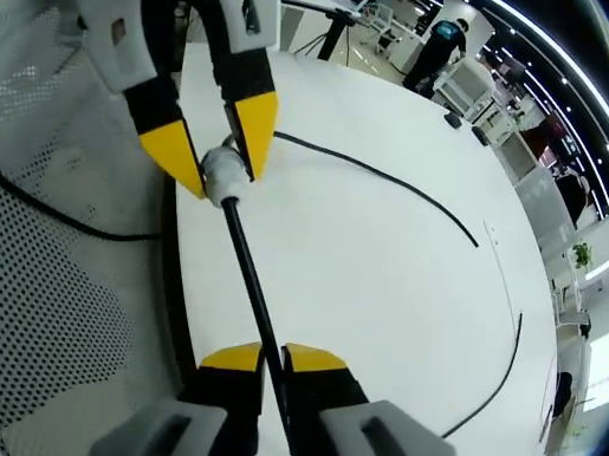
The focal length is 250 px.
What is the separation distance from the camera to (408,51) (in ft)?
9.34

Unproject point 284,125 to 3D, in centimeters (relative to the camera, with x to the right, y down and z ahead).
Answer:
(-2.5, -13.7, 31.5)

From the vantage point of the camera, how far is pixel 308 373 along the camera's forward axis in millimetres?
77

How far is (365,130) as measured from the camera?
0.39m

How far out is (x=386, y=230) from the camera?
0.30 metres

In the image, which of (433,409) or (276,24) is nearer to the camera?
(276,24)

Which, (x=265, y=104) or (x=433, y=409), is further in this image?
(x=433, y=409)

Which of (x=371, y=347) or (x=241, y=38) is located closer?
(x=241, y=38)

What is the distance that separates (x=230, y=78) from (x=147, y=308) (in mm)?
175

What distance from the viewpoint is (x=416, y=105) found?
1.931ft

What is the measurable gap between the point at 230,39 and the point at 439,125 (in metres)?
0.69

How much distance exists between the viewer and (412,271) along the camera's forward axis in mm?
288

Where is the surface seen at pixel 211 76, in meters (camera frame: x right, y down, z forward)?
(-0.137, -0.238, 0.316)

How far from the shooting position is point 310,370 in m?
0.08

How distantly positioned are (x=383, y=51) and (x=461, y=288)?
4.40 m

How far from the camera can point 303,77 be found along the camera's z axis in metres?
0.41

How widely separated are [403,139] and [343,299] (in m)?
0.35

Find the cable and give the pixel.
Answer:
(247, 268)

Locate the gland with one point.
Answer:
(221, 173)
